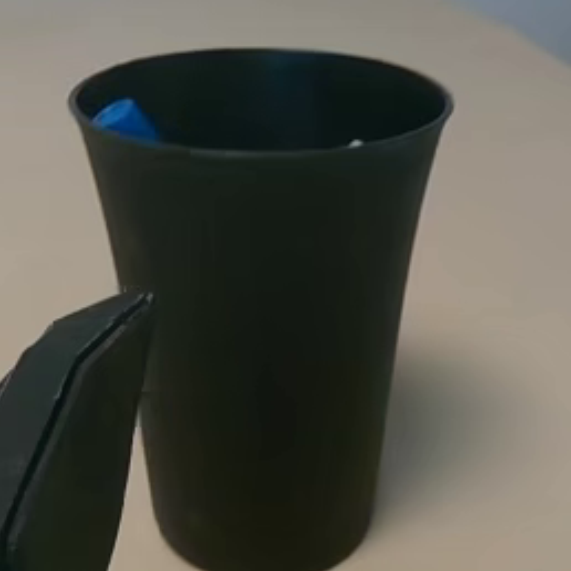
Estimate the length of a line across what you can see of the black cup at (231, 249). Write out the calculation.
Physical size ~ 13.2 cm
Endpoints: (173, 548), (271, 51)
Apparent size = sqrt((271 - 173)**2 + (548 - 51)**2) = 507 px
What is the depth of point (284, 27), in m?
0.800
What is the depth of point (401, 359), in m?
0.310
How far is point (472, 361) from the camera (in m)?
0.310
